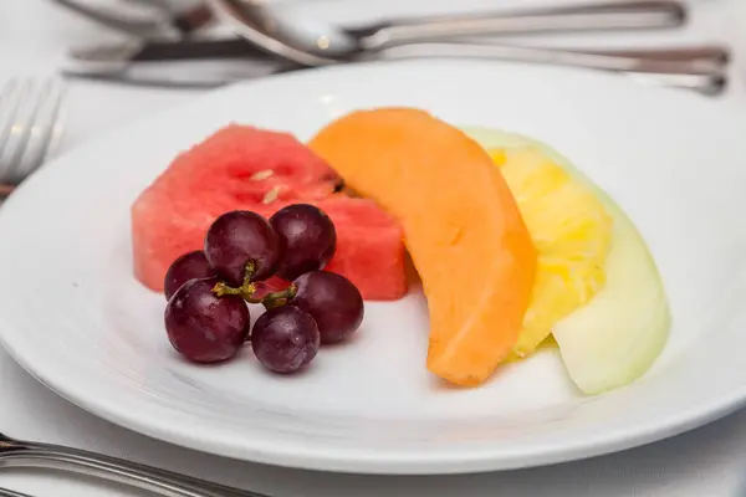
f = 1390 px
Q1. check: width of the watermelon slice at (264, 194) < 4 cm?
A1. No.

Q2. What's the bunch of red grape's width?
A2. It measures about 5.7 cm.

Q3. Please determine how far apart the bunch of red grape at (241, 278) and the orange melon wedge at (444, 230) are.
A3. roughly 7.3 cm

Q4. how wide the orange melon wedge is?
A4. About 3.9 cm.

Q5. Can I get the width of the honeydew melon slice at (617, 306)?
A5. Just about 3.7 cm.

